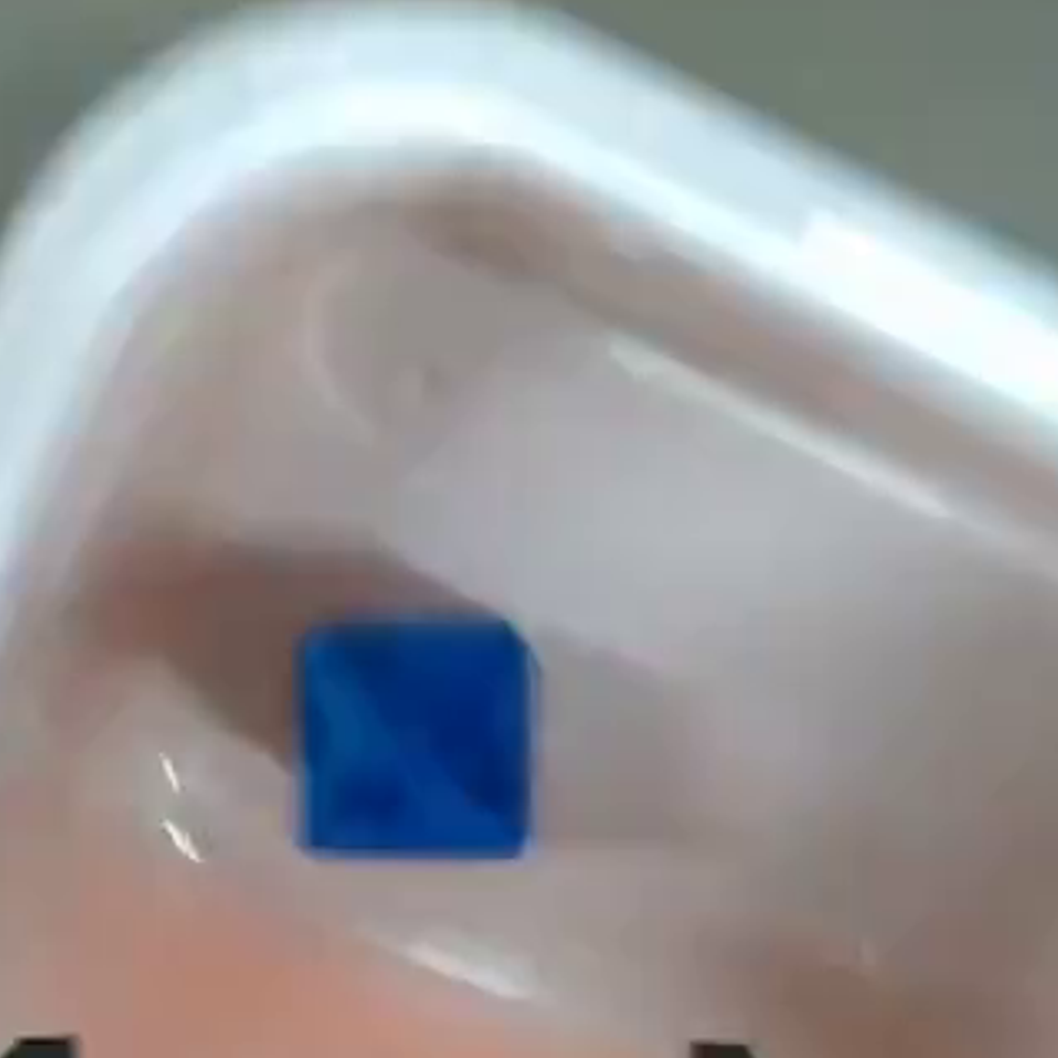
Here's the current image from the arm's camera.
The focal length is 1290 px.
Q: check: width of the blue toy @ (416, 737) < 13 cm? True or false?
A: true
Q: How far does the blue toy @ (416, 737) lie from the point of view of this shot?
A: 30.8 cm
